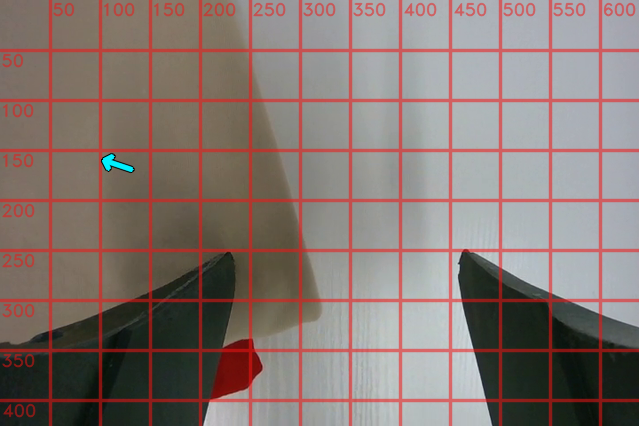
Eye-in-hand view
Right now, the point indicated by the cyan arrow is 12.1 cm from the gripper tips.
